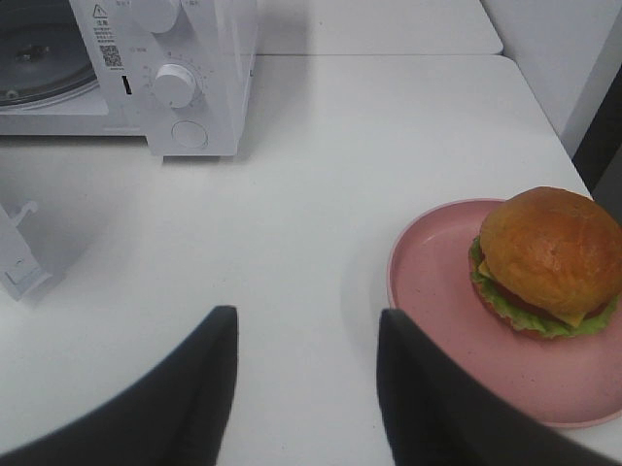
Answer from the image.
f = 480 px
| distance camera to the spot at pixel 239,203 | 49.7 centimeters. |
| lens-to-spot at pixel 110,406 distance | 7.3 centimeters. |
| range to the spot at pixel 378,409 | 35.2 centimeters. |
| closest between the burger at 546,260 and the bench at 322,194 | The burger. |
